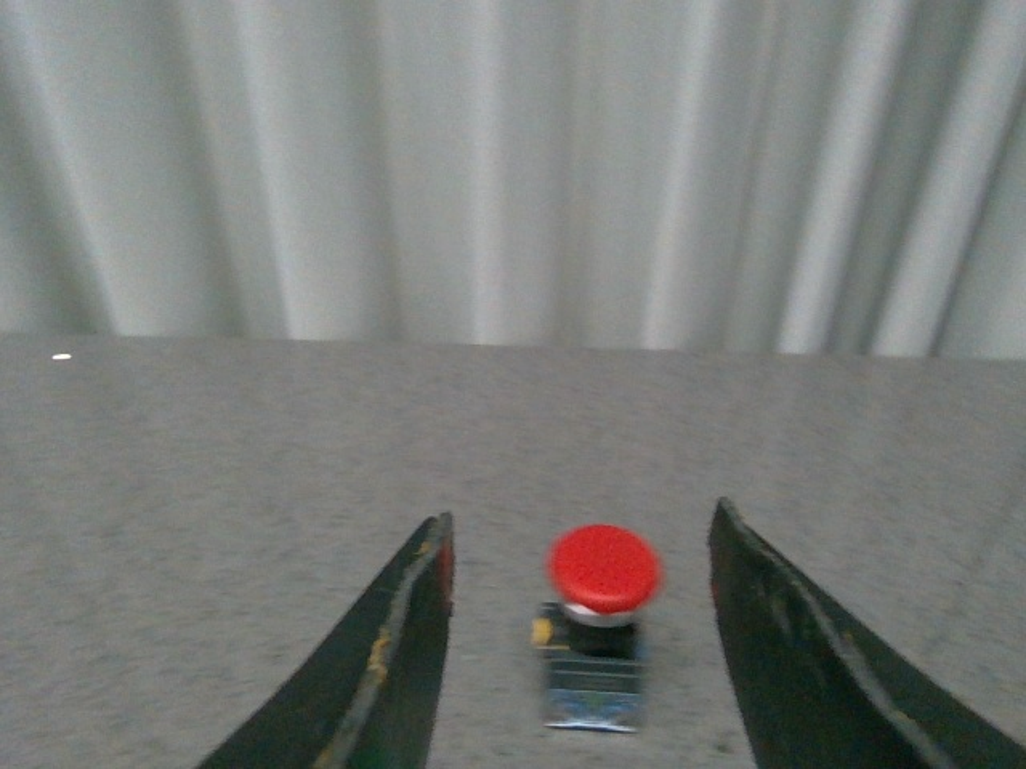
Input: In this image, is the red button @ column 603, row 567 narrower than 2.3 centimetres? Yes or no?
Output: No
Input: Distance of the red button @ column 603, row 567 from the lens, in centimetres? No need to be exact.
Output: Close to 21 centimetres.
